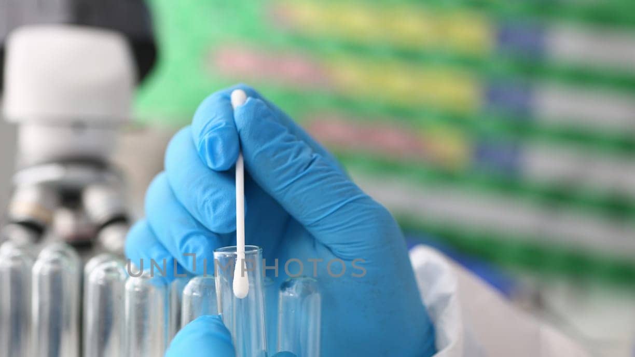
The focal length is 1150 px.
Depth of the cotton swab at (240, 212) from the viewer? Roughly 40.1 cm from the viewpoint.
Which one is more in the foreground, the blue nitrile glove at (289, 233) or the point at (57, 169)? I'd say the blue nitrile glove at (289, 233).
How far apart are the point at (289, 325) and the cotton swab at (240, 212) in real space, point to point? About 4.6 cm.
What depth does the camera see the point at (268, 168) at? About 42.7 cm.
